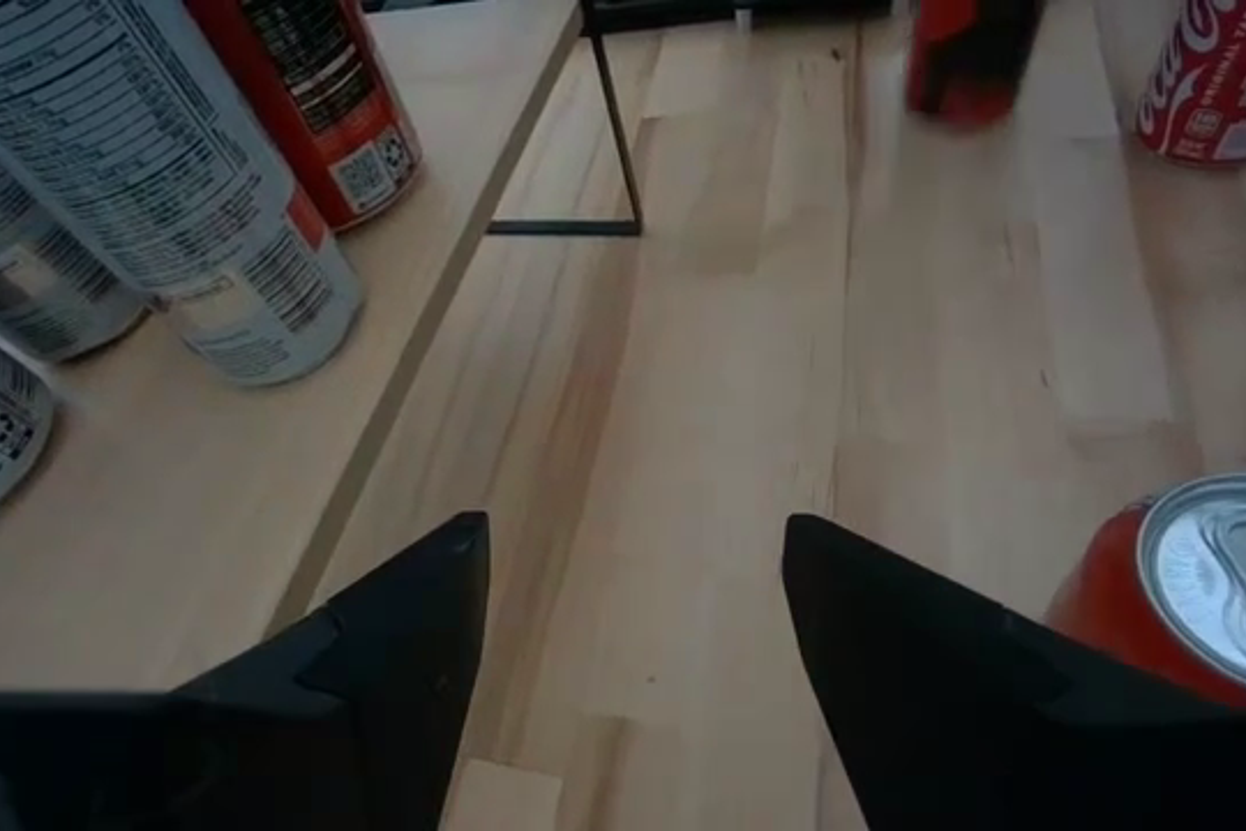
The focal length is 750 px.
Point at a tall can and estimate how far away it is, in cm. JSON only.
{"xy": [91, 88], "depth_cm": 15.8}
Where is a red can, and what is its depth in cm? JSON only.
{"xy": [1224, 95], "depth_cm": 34.3}
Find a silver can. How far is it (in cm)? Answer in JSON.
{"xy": [1224, 534], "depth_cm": 17.2}
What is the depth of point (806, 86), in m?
0.496
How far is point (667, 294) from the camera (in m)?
0.419
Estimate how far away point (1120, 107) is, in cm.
41.8
